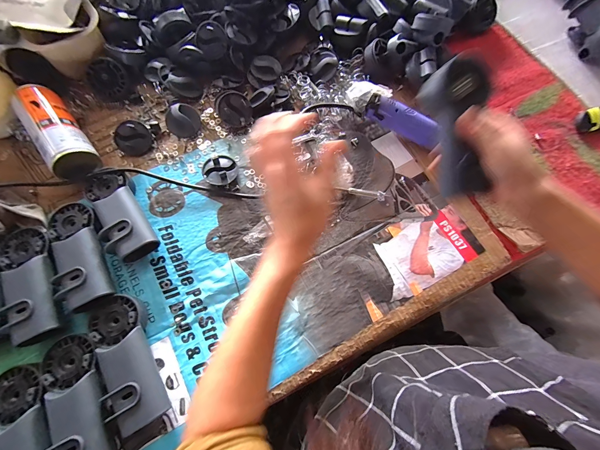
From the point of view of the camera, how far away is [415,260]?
0.408 meters

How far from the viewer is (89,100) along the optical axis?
1.529 feet

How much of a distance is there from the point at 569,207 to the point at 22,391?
0.671 meters

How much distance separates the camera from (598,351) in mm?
694

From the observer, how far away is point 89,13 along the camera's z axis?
1.491 ft

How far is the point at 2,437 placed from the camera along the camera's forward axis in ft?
0.954

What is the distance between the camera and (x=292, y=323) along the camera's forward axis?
0.372 m

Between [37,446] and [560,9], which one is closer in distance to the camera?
[37,446]

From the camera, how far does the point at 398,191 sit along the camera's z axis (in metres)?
0.449

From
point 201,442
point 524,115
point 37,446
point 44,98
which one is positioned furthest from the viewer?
point 524,115

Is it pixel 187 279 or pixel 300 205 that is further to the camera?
pixel 187 279

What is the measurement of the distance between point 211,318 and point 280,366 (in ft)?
0.381

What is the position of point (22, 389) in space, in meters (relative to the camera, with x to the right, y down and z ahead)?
(-0.337, 0.199, 0.325)

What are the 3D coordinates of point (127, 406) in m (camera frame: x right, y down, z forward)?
(-0.194, 0.204, 0.301)

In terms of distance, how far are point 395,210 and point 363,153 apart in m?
0.115

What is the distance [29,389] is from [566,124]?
93.6 centimetres

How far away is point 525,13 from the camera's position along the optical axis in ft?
2.075

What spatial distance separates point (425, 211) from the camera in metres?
0.438

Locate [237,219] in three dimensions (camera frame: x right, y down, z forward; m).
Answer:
(-0.097, -0.008, 0.420)

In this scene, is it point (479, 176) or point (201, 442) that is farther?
point (479, 176)

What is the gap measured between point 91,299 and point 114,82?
1.227ft

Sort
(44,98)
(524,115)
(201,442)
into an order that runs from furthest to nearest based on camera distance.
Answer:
1. (524,115)
2. (44,98)
3. (201,442)

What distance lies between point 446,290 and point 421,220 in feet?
0.370
